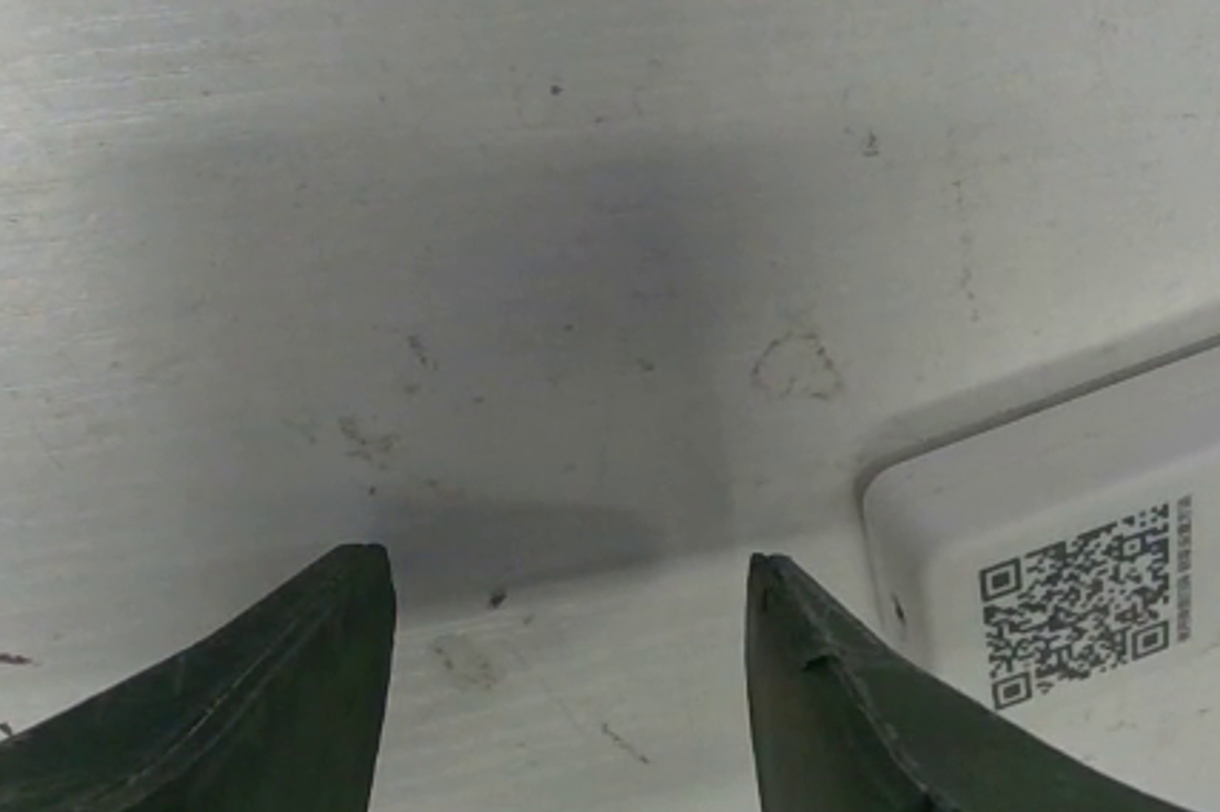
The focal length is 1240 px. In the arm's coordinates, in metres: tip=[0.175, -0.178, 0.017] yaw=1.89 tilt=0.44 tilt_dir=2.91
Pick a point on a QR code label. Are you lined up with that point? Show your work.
QR code label: at (1090, 602)
Spot straight below the gripper: (551, 526)
Error right in the image ~ 0.065 m
Error up in the image ~ -0.007 m
Image right, in the arm's axes = (cos(yaw), sin(yaw)) = (cos(1.89), sin(1.89)) = (-0.314, 0.949)
Image up, in the arm's axes = (-sin(yaw), cos(yaw)) = (-0.949, -0.314)
Move = error right * image right + error up * image up = 0.065 * (-0.314, 0.949) + (-0.007) * (-0.949, -0.314) = (-0.014, 0.064) m
Target = tip + move = (0.175, -0.178) + (-0.014, 0.064) = (0.161, -0.114) m
Length of the move = sqrt((-0.014)**2 + 0.064**2) = 0.066 m
Lined up (within 0.02 m)? 0.066 >= 0.02, so no
